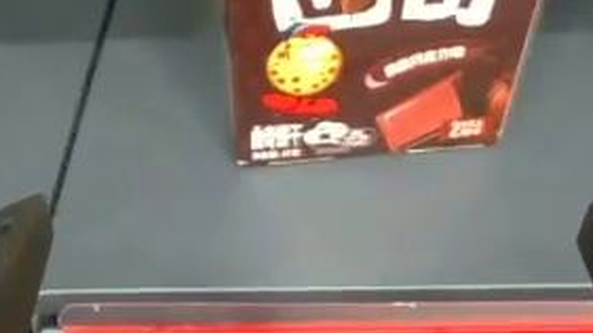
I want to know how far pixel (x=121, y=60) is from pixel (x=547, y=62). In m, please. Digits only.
0.170
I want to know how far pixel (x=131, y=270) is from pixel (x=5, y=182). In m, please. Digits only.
0.062
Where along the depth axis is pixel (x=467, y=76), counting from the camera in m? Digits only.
0.225
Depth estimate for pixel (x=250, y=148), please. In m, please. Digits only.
0.231
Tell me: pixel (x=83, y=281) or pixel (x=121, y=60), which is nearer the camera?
pixel (x=83, y=281)
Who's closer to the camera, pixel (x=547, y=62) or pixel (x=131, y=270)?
pixel (x=131, y=270)
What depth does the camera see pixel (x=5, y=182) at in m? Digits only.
0.231
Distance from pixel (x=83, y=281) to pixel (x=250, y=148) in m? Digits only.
0.069
